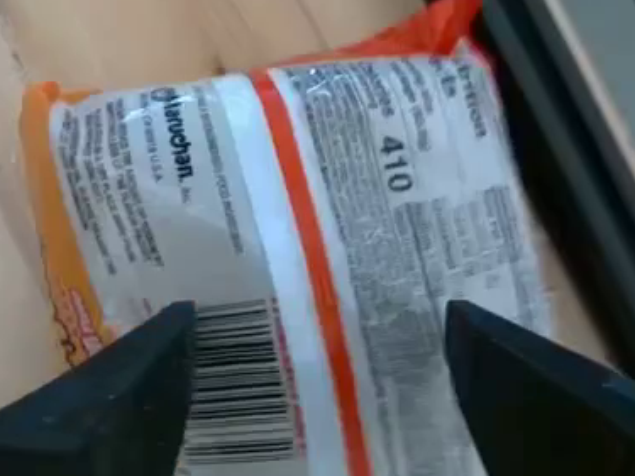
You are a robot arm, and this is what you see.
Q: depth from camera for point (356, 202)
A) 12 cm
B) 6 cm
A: A)
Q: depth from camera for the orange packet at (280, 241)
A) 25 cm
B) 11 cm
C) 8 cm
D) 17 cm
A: B)
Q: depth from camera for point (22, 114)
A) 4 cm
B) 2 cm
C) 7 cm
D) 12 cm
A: D)
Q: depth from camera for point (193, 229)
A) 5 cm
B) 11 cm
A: B)
